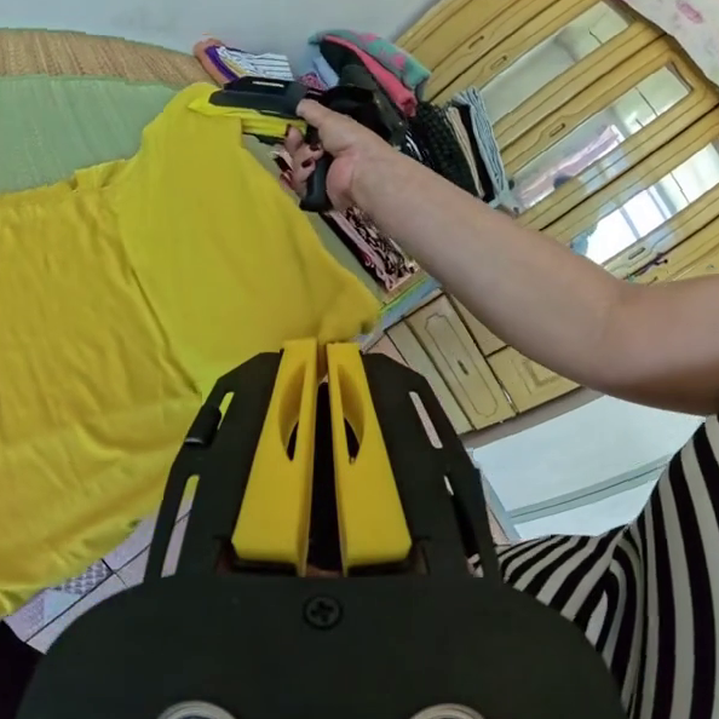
* **straight-line distance the surface at (482, 182) to the surface at (208, 59) (centimetres):** 117.3
* **the surface at (450, 95) → the surface at (551, 124) length (centimetres):** 49.7
* **the surface at (544, 103) camera distance (centimetres):** 119.8
* **the surface at (551, 124) depth (from camera) (centimetres):** 123.6
* **the surface at (208, 59) z-depth (centimetres):** 85.4
* **farther object (the surface at (450, 95) | the surface at (241, 476)):** surface at (450, 95)
